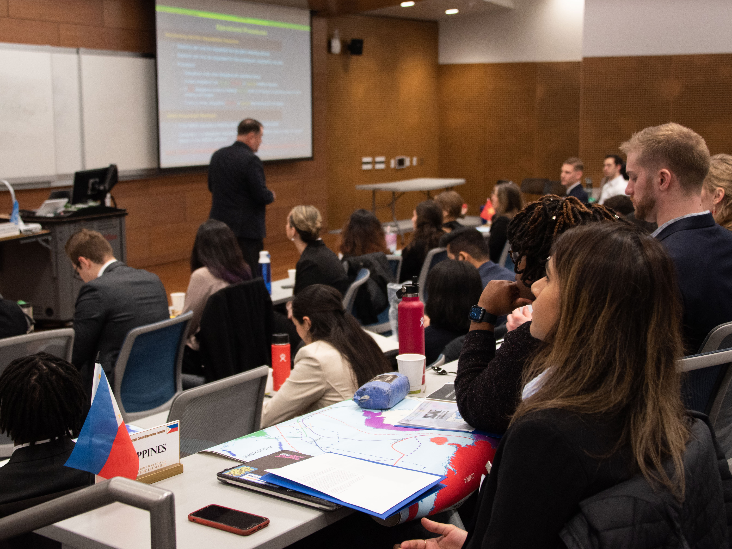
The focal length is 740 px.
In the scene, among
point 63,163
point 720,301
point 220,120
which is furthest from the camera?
point 220,120

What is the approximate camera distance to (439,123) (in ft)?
43.0

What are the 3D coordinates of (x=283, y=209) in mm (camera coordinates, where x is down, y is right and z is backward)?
(-872, -1113, -9942)

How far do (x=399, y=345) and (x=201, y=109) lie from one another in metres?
6.80

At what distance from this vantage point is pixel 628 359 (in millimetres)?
1104

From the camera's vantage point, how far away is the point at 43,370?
1.63 metres

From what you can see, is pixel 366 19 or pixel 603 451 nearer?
pixel 603 451

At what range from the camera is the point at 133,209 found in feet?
26.5

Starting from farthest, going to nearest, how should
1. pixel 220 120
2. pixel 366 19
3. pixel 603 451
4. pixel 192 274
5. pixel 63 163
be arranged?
pixel 366 19 > pixel 220 120 > pixel 63 163 > pixel 192 274 > pixel 603 451

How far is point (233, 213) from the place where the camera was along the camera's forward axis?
639 cm

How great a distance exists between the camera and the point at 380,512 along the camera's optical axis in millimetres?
1349

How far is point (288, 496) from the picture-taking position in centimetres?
148

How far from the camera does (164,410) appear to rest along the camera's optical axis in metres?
3.29

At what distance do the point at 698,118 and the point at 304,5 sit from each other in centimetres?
502

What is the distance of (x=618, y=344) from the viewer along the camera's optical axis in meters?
1.11

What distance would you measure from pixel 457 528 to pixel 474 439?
1.16 feet

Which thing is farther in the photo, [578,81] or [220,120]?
[578,81]

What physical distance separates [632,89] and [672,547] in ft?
29.5

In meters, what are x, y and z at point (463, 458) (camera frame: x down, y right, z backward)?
(0.40, 0.21, -1.63)

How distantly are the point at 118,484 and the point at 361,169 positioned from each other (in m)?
10.9

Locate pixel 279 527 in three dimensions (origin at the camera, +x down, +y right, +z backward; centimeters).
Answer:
(47, -16, -138)

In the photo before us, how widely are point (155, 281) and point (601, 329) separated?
8.92 feet

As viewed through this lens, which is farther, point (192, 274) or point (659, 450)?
point (192, 274)
